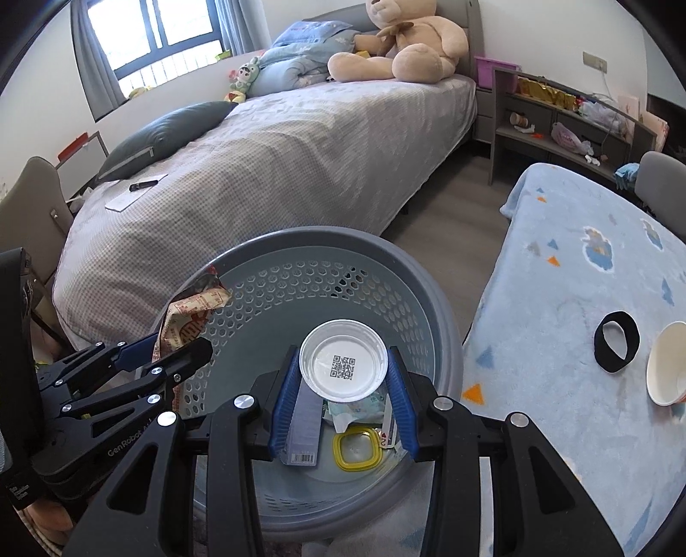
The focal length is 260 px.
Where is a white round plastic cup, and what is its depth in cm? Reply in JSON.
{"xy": [344, 356], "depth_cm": 12.3}
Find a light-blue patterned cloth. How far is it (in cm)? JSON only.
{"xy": [568, 273], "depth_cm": 19.3}
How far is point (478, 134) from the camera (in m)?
1.167
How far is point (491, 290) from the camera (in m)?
0.206
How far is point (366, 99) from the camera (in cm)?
55.9
